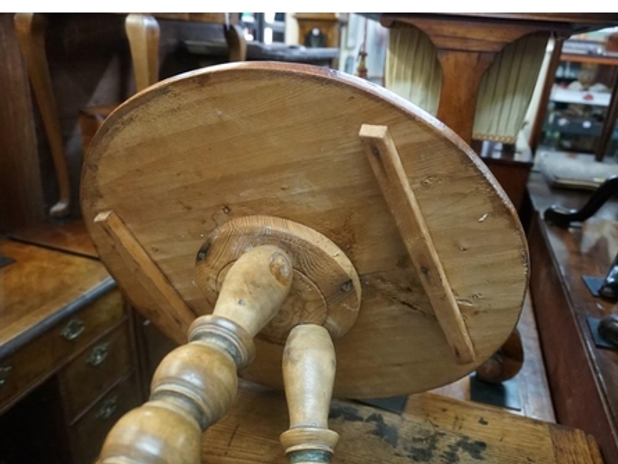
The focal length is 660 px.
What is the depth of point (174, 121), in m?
0.556
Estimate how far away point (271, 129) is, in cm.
54.1
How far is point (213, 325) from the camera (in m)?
0.520
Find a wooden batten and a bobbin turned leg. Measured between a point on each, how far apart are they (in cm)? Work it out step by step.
Wooden batten: pixel (417, 238), depth ~ 54.9 cm
Bobbin turned leg: pixel (199, 373), depth ~ 47.8 cm
Difference in the image plane ~ 19.5 cm
Depth difference = 54.9 - 47.8 = 7.1 cm
Total distance = sqrt(difference in the image plane**2 + depth difference**2) = sqrt(19.5**2 + 7.1**2) = 20.8 cm
